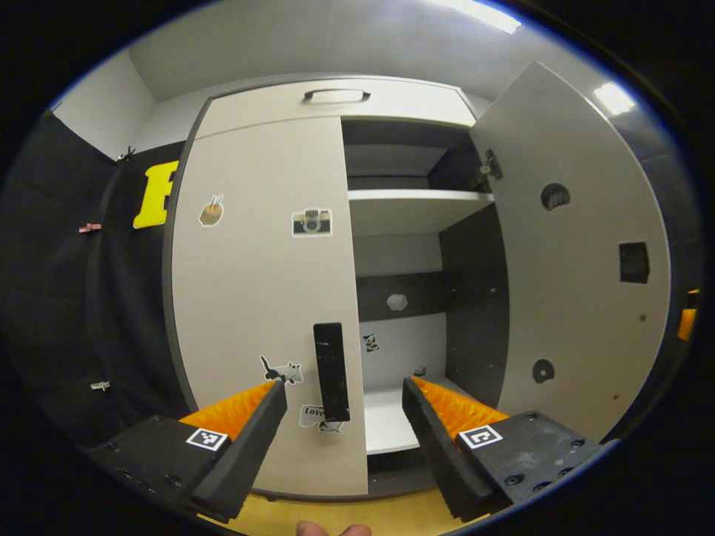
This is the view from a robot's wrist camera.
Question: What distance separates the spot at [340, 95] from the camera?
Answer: ~32.8 centimetres

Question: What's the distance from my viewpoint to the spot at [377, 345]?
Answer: ~57.4 centimetres

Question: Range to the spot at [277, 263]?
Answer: ~28.0 centimetres

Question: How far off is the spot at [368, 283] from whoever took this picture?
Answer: ~58.5 centimetres

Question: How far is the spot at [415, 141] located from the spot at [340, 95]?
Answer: ~18.3 centimetres

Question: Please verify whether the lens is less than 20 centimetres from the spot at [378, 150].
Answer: No

